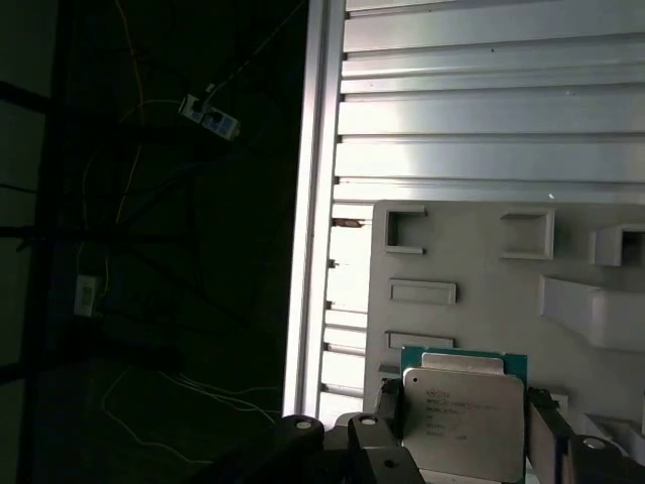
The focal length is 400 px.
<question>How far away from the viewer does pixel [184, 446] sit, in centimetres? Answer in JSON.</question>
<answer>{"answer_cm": 136.7}</answer>
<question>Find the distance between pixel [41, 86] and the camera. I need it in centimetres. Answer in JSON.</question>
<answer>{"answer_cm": 146.9}</answer>
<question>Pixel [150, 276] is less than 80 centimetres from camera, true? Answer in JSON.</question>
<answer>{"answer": false}</answer>
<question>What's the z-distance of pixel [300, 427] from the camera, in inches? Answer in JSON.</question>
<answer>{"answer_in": 4.5}</answer>
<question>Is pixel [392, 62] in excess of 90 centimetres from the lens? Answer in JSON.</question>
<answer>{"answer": false}</answer>
